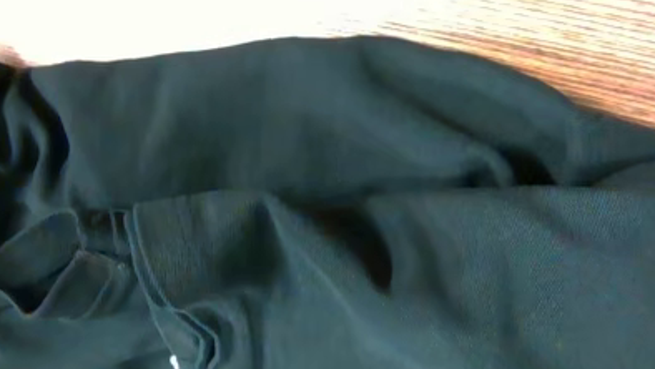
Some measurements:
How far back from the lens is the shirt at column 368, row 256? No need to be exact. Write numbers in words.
eight inches

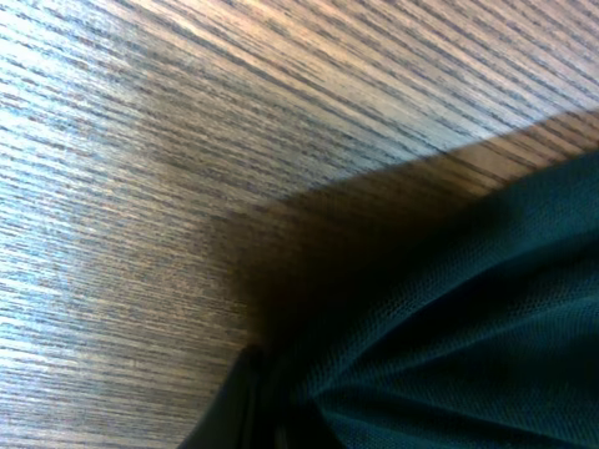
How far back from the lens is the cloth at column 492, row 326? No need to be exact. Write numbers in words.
four inches

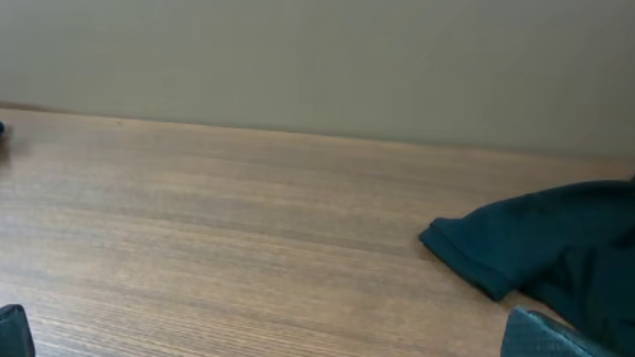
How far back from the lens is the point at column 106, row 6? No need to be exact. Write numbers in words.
twenty-four inches

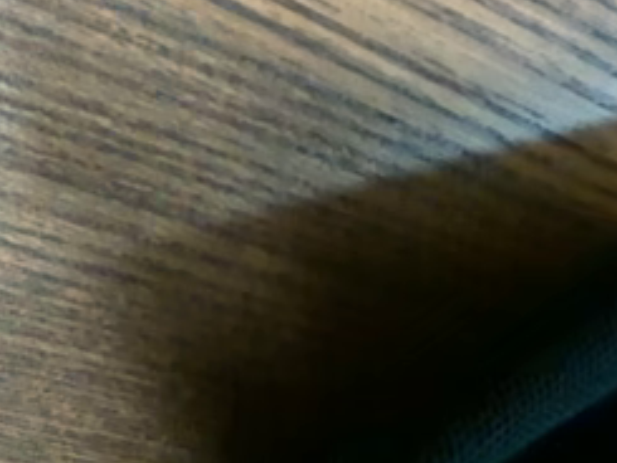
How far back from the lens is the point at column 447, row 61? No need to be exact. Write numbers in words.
four inches

